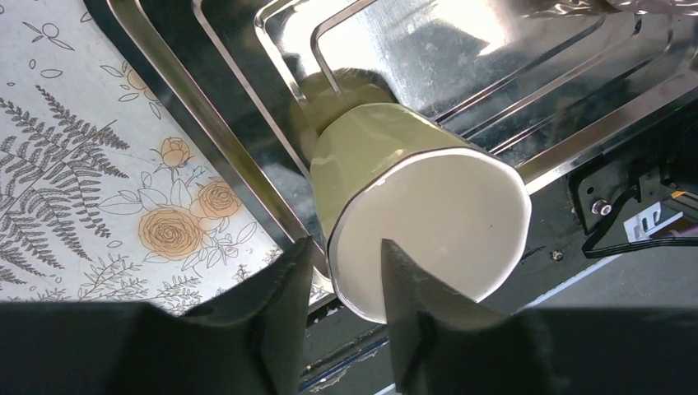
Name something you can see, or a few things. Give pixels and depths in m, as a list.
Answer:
- tray (495, 82): 0.232 m
- pale yellowish cup (387, 156): 0.127 m

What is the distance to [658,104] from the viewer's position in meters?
0.263

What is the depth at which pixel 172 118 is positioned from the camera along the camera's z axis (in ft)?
0.664

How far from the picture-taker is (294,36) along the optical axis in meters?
0.196

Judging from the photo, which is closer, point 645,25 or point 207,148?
point 207,148

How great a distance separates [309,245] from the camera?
13.7cm

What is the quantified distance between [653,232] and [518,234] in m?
0.288

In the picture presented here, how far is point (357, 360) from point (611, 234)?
251mm

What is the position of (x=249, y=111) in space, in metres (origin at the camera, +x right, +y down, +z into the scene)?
(-0.060, -0.053, 0.208)

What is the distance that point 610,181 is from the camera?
0.281m

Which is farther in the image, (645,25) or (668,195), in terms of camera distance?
(668,195)

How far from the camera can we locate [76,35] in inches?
6.93

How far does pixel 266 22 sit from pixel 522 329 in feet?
0.653

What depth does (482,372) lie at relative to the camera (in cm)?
4.6

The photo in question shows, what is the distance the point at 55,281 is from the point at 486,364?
286 millimetres

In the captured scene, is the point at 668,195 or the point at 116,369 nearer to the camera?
the point at 116,369

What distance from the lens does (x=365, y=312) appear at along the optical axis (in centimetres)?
14.3

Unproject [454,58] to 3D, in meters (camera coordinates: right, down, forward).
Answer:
(0.065, -0.089, 0.219)
